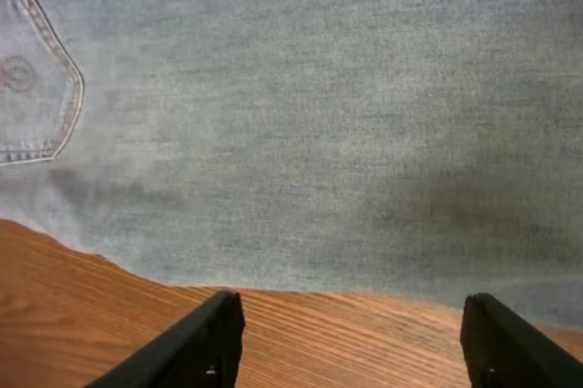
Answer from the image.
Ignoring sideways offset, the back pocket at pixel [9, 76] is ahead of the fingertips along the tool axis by 213 millimeters.
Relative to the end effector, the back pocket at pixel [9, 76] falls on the left.
